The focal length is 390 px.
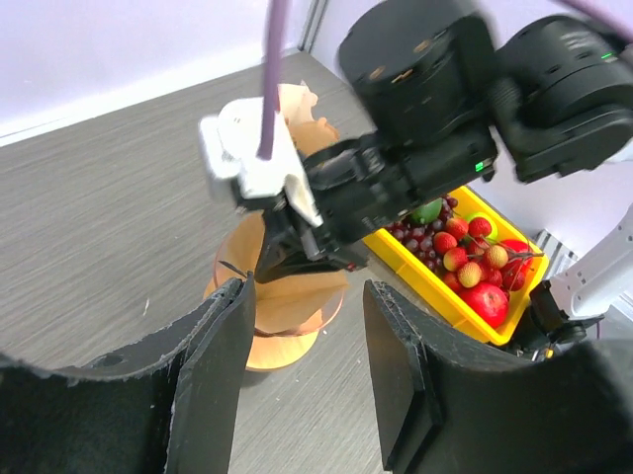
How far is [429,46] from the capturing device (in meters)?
0.166

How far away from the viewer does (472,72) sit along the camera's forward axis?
189 millimetres

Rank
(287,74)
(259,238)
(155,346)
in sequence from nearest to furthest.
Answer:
1. (155,346)
2. (259,238)
3. (287,74)

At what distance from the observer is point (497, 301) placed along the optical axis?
583mm

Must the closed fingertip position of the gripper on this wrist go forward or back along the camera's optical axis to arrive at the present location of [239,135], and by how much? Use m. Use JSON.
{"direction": "forward", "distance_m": 0.042}

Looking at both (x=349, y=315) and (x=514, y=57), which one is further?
(x=349, y=315)

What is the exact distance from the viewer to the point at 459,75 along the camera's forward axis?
0.185 meters

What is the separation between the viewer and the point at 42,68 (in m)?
0.539

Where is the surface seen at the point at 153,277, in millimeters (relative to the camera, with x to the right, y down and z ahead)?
(-217, 52, 513)

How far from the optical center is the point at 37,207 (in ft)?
1.693

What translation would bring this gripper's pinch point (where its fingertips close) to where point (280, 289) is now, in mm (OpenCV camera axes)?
(-28, 24, 175)

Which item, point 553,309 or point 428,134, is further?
point 553,309

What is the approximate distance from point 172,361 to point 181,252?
50.5 cm

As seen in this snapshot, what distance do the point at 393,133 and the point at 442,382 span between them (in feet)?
0.564

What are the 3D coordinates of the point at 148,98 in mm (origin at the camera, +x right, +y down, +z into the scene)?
(-304, -254, 695)

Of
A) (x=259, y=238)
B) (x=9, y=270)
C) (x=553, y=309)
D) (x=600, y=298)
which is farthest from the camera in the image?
(x=553, y=309)

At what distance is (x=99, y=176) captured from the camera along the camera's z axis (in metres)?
0.574

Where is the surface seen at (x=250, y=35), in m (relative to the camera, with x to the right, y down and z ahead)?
(-0.140, -0.430, 0.811)

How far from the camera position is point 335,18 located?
898 mm

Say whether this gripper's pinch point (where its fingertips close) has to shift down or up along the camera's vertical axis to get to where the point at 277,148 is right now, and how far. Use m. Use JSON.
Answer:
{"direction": "up", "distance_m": 0.063}

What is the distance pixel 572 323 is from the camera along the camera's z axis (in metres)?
0.535

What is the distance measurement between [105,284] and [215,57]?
518 mm

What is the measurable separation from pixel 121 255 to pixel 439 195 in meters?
0.438

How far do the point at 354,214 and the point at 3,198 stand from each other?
51.2cm

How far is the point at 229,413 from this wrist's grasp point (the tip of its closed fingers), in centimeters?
5.4

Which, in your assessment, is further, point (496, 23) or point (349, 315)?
point (496, 23)

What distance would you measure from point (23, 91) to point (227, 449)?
64.1cm
